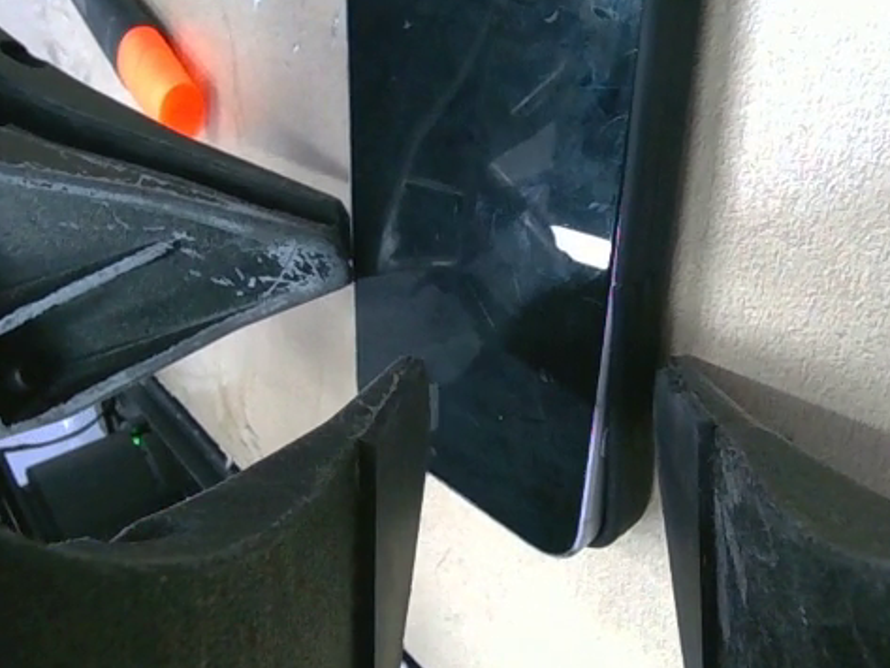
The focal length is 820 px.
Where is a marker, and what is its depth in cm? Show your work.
Pixel: (121, 21)
Edges: (102, 48), (155, 15)
Size in pixels = sqrt((155 - 102)^2 + (48 - 15)^2) = 62 px
Actual size: about 2.1 cm
Depth = focal length * actual size / size in pixels = 820 * 2.1 / 62 = 27.8 cm
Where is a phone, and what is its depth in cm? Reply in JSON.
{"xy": [520, 31], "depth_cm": 13.3}
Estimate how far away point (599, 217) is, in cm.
13.3
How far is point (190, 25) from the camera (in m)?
0.261
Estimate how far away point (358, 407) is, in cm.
11.7
